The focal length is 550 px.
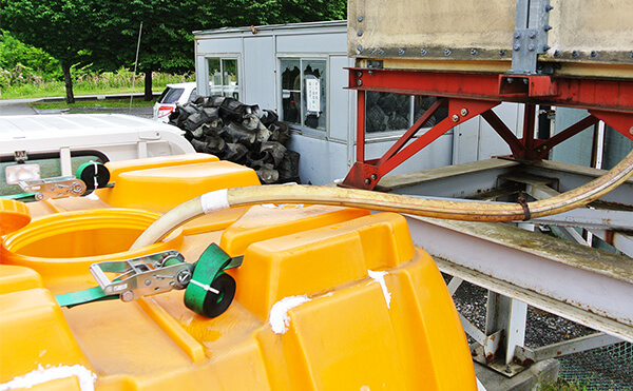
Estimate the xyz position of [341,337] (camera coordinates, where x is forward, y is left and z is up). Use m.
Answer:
(1.42, -0.06, -0.37)

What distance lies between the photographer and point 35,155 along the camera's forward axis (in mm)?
2699

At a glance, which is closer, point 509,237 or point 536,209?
point 536,209

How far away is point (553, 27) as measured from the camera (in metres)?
2.83

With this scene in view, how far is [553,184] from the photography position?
169 inches

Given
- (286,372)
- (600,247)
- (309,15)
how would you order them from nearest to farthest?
(286,372)
(600,247)
(309,15)

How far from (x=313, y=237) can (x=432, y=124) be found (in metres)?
7.39

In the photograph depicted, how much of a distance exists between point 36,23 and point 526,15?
2259 centimetres

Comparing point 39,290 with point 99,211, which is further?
point 99,211

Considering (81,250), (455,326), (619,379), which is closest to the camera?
(455,326)

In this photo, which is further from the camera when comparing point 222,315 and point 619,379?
point 619,379

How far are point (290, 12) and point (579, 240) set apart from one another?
69.1 feet

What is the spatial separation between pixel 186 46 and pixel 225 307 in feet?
74.9

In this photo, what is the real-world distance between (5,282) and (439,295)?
3.82ft

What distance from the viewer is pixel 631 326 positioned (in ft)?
7.73

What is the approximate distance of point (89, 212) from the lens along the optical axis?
203 centimetres

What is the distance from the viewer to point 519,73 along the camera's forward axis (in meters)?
2.97

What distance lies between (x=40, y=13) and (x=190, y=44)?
562 centimetres

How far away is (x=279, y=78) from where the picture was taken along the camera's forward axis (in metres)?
9.29

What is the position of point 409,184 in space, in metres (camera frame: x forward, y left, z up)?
(4.02, -0.68, 0.08)

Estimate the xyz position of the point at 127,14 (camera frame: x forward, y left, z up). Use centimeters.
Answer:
(2120, 730, 700)

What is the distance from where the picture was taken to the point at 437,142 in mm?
8352

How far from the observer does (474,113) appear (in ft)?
11.5
